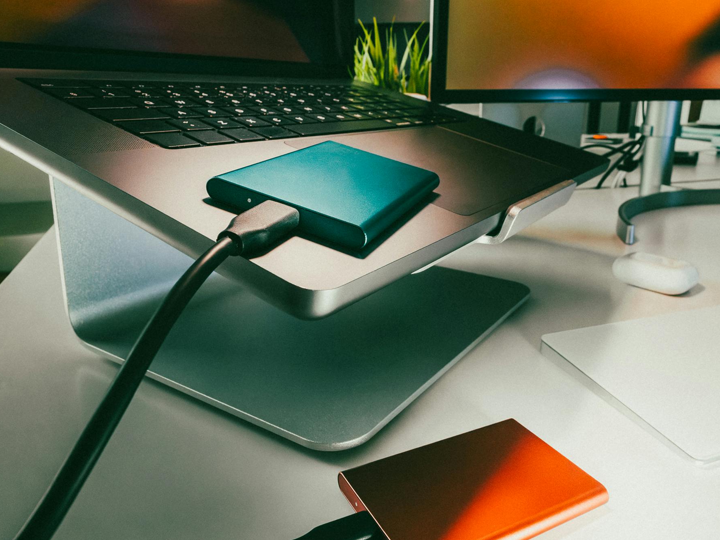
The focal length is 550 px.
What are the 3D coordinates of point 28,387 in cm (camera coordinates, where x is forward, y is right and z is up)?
(32, -18, -6)

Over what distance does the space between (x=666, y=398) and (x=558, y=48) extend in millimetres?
404

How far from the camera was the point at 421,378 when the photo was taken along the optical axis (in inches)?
11.6

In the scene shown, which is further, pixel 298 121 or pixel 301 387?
pixel 298 121

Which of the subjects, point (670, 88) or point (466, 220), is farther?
point (670, 88)

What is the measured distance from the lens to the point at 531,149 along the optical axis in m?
0.43

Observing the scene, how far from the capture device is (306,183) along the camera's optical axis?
24cm

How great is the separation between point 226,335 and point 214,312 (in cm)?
3

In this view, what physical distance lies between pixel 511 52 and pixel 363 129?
241 mm

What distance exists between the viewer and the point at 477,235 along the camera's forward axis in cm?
28

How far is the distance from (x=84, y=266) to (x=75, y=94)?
0.10 metres

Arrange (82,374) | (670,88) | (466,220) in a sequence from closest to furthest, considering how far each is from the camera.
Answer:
(466,220), (82,374), (670,88)

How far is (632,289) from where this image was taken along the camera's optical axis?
1.48 ft

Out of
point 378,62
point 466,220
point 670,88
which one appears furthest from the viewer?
point 378,62

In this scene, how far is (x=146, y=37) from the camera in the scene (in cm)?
44

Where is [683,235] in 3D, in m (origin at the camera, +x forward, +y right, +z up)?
(0.60, 0.37, 0.04)

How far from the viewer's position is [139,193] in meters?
0.23

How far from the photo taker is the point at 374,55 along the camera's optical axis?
797 millimetres

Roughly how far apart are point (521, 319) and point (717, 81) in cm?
46

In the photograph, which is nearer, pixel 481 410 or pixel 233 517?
pixel 233 517

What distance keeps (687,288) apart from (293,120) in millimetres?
336

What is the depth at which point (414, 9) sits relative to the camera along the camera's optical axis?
911 millimetres

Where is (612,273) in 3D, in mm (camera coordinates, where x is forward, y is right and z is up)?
(481, 228, -3)
